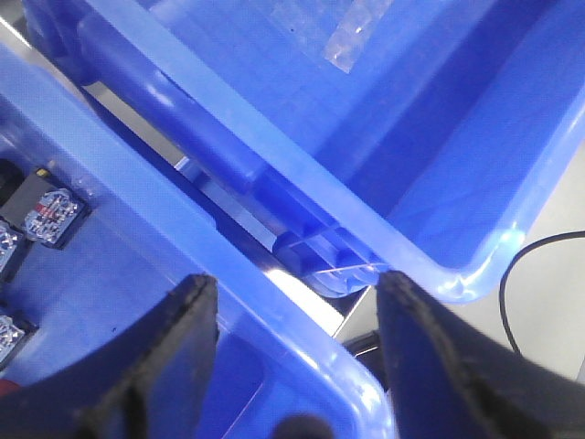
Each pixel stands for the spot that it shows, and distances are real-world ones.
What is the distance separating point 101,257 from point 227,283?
17.0cm

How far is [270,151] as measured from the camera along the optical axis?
200mm

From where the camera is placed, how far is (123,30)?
19.5 cm

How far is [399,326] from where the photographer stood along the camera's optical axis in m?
0.105

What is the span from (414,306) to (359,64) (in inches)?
14.00

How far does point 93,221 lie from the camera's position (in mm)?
320

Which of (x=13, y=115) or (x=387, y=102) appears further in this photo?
(x=387, y=102)

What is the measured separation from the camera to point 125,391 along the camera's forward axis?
0.069 meters

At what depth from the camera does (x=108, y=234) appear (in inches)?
12.66

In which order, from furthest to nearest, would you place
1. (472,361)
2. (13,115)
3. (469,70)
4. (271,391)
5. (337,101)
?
(469,70) → (337,101) → (271,391) → (13,115) → (472,361)

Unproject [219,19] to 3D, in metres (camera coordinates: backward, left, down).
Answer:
(-0.391, 0.063, -0.157)

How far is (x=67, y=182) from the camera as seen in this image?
288 mm

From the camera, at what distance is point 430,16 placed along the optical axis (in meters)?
0.450

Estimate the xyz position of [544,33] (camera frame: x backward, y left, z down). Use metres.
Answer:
(-0.430, -0.237, -0.159)

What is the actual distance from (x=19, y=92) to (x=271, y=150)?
10.1cm

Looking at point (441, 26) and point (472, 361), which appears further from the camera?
point (441, 26)

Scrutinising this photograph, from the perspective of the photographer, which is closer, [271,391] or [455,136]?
[271,391]

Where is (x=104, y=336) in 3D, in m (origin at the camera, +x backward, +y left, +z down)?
(-0.309, 0.128, 0.092)

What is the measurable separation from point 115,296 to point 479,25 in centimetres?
42.3

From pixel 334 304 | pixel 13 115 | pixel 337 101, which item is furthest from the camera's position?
pixel 337 101

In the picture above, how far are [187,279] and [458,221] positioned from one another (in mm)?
185

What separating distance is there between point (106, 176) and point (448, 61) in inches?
14.54

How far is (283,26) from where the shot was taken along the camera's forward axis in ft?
1.336
